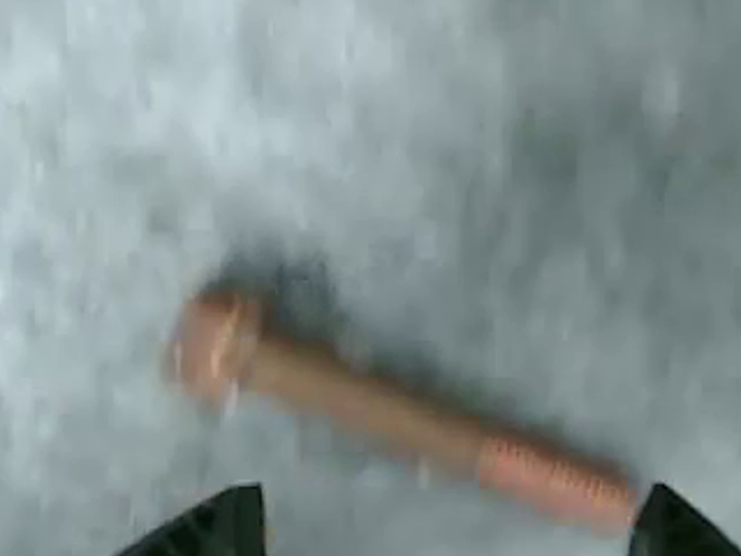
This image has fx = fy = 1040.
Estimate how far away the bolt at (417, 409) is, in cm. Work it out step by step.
True size ≈ 7.5 cm
Edge pixels: (176, 328), (634, 482)
Size in the image = √((634 - 176)² + (482 - 328)²) = 483 px
Distance from the camera = focal length · true size / size in the image = 1040 · 7.5 / 483 = 16.1 cm
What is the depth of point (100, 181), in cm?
14.7
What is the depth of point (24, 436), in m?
0.17
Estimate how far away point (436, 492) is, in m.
0.17
